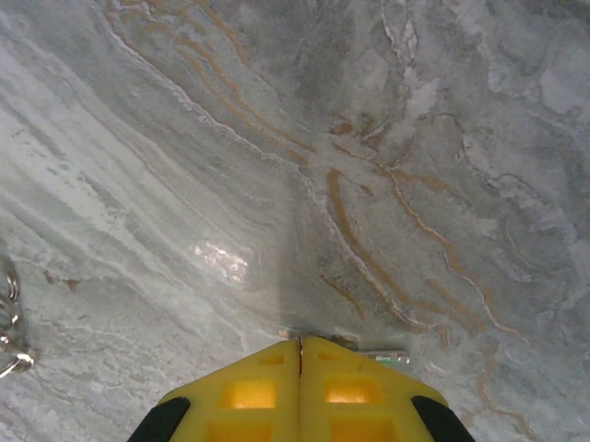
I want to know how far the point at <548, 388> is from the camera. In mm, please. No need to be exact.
103
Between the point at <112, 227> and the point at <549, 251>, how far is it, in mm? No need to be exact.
119
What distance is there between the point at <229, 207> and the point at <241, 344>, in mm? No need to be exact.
43
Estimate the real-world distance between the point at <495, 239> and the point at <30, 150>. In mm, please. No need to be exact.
128
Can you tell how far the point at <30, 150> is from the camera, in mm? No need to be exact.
100
